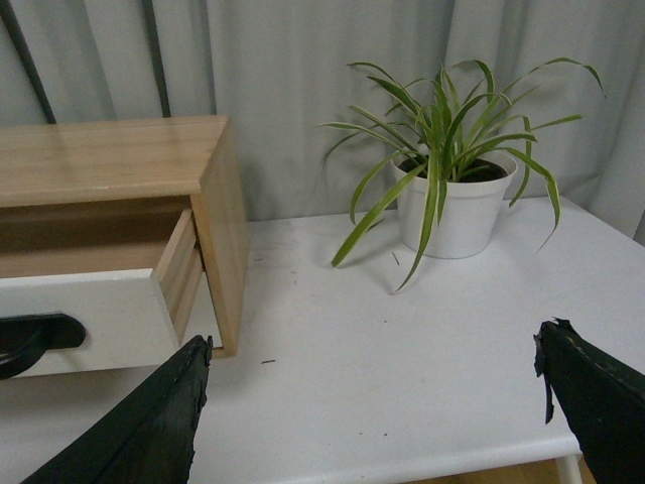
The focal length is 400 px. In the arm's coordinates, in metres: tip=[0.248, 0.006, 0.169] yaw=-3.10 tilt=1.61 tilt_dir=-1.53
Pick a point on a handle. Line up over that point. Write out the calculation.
Handle: at (56, 330)
Spot straight below the gripper: below the picture
Gap right in the picture: about -0.178 m
Gap up in the picture: about 0.120 m
Picture right, in the arm's axes = (cos(yaw), sin(yaw)) = (cos(-3.10), sin(-3.10)) = (-0.999, -0.042)
Picture up, in the arm's axes = (-sin(yaw), cos(yaw)) = (0.042, -0.999)
Move = gap right * picture right + gap up * picture up = -0.178 * (-0.999, -0.042) + 0.120 * (0.042, -0.999) = (0.183, -0.112) m
New position = tip + move = (0.248, 0.006) + (0.183, -0.112) = (0.431, -0.106) m
Length of the move = sqrt(0.183^2 + (-0.112)^2) = 0.215 m
Lined up already (within 0.02 m)? 0.215 >= 0.02, so no
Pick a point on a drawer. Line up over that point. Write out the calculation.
Drawer: at (111, 287)
Spot straight below the gripper: below the picture
Gap right in the picture: about -0.137 m
Gap up in the picture: about 0.124 m
Picture right, in the arm's axes = (cos(yaw), sin(yaw)) = (cos(-3.10), sin(-3.10)) = (-0.999, -0.042)
Picture up, in the arm's axes = (-sin(yaw), cos(yaw)) = (0.042, -0.999)
Move = gap right * picture right + gap up * picture up = -0.137 * (-0.999, -0.042) + 0.124 * (0.042, -0.999) = (0.142, -0.118) m
New position = tip + move = (0.248, 0.006) + (0.142, -0.118) = (0.390, -0.112) m
Length of the move = sqrt(0.142^2 + (-0.118)^2) = 0.185 m
Lined up already (within 0.02 m)? 0.185 >= 0.02, so no
